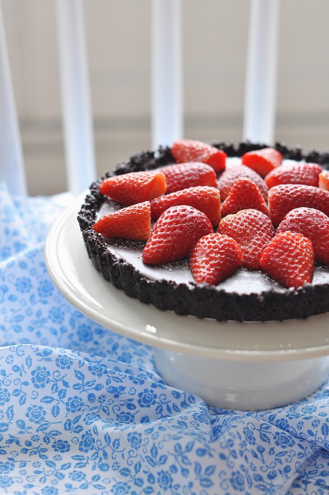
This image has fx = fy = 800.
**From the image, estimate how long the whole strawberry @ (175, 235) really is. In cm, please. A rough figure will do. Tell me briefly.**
The estimated length of the whole strawberry @ (175, 235) is 4 cm.

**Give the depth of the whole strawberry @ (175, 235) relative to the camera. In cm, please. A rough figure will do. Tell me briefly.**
Along the camera's viewing axis, the whole strawberry @ (175, 235) is 40 cm out.

